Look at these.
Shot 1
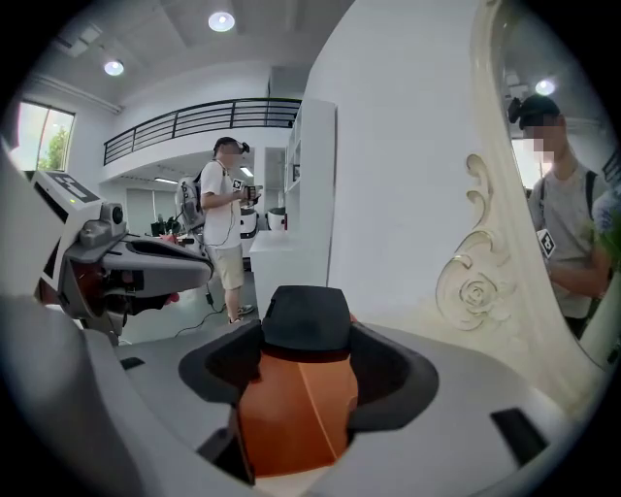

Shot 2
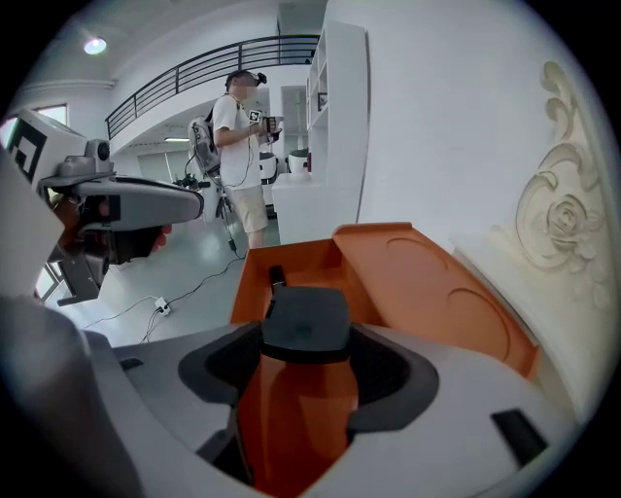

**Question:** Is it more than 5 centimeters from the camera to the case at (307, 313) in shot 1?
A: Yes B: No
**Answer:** A

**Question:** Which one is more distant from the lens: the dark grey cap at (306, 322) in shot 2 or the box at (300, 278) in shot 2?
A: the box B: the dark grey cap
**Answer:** A

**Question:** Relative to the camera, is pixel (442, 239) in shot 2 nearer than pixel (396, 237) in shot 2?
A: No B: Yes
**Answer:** A

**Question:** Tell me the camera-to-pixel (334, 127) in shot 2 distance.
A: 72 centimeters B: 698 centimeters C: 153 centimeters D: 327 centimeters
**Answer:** A

